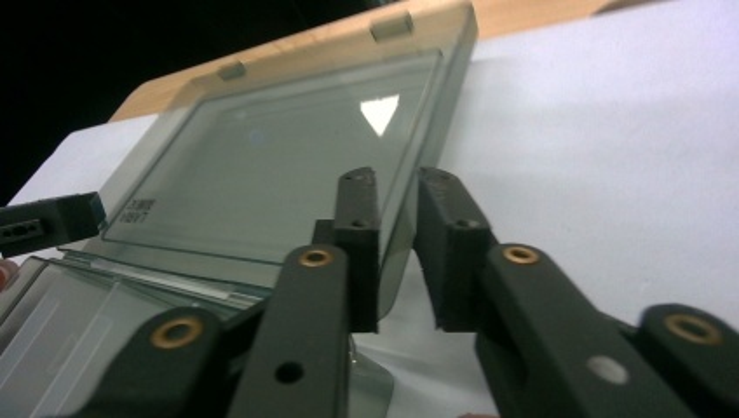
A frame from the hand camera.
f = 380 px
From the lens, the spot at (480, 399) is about 0.101 m away.
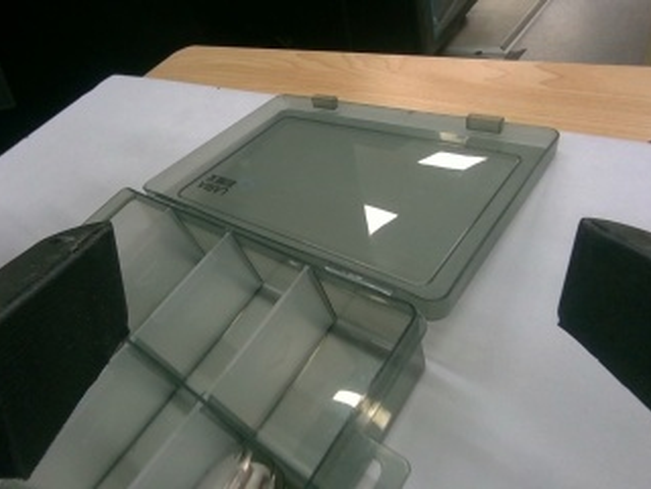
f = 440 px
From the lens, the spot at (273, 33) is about 1.286 m away.
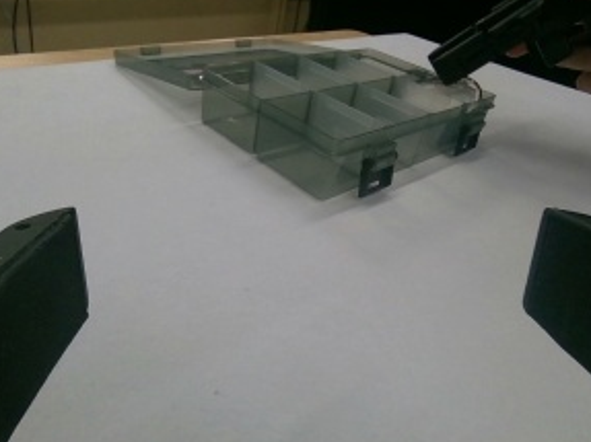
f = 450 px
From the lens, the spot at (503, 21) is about 0.337 m away.
